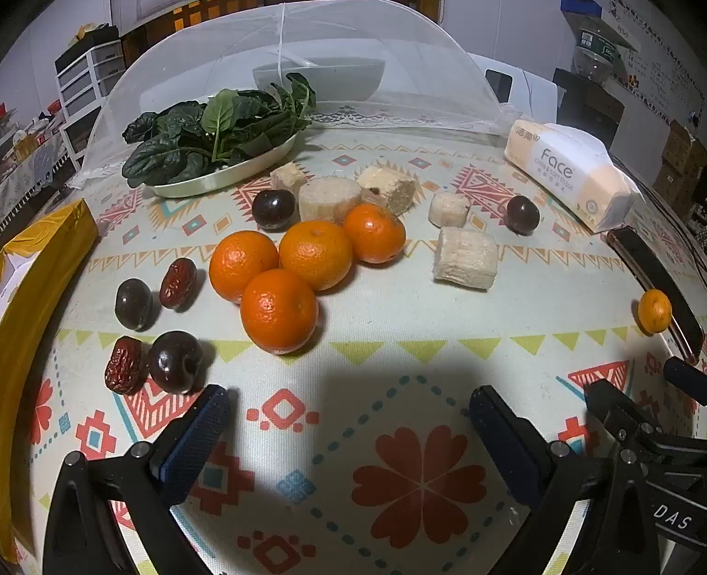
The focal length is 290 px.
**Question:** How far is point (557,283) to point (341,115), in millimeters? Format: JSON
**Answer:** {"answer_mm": 296}

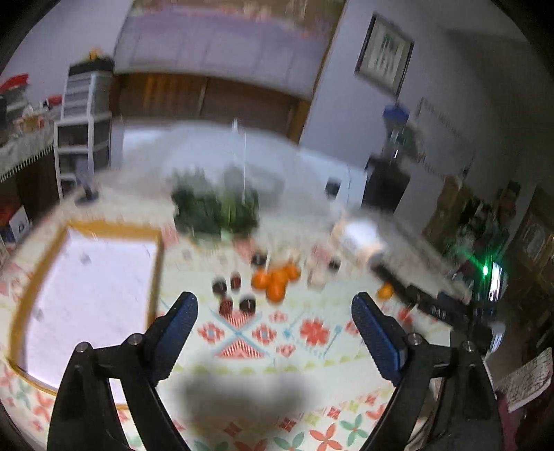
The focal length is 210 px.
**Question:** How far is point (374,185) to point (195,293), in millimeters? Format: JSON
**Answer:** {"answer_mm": 1684}

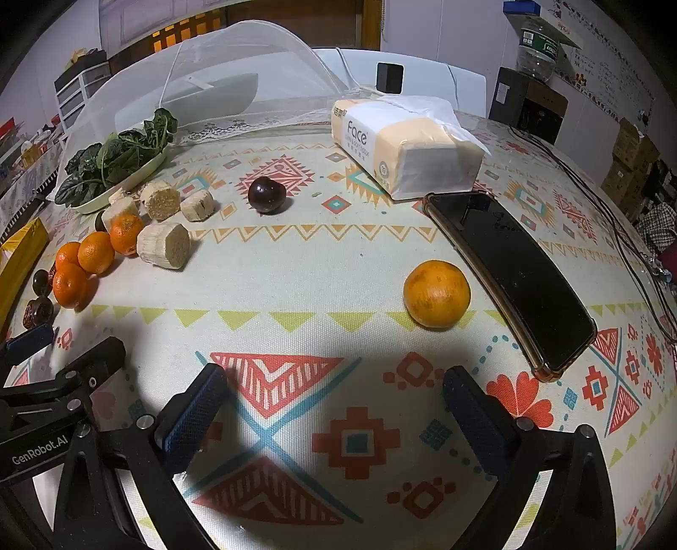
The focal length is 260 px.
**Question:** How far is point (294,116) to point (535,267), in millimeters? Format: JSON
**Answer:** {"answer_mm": 315}

